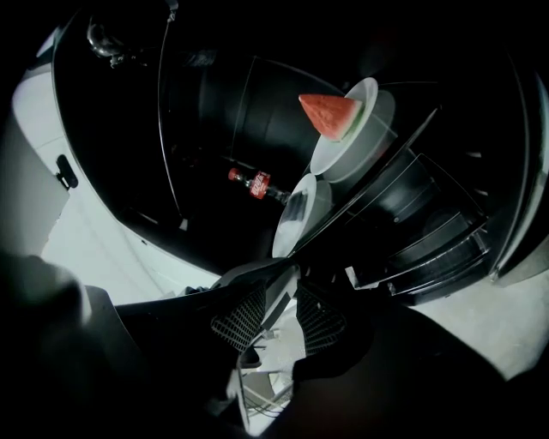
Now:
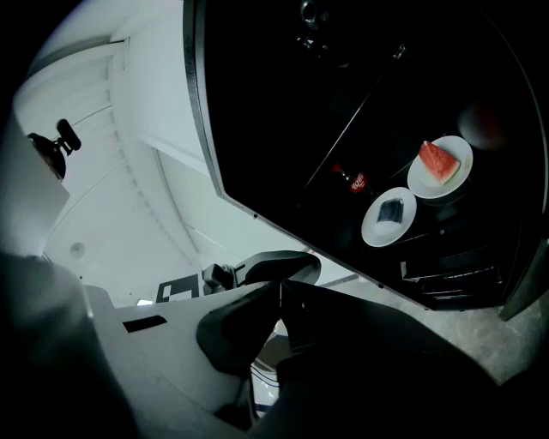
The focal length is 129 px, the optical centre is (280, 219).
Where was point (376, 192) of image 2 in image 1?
[286, 193]
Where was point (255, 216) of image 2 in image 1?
[144, 242]
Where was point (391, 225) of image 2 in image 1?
[291, 226]
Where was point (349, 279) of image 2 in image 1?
hidden
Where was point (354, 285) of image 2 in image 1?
hidden
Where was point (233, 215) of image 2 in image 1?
hidden
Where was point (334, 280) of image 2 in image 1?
hidden
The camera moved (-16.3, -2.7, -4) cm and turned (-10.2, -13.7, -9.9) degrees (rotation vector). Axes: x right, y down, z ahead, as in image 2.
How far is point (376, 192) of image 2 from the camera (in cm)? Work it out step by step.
In image 1: (286, 193)
Lens distortion: too large to triangulate
Depth by eye ≈ 29.2 cm
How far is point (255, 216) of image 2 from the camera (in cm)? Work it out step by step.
In image 1: (144, 242)
Lens distortion: too large to triangulate
Depth by eye ≈ 27.8 cm
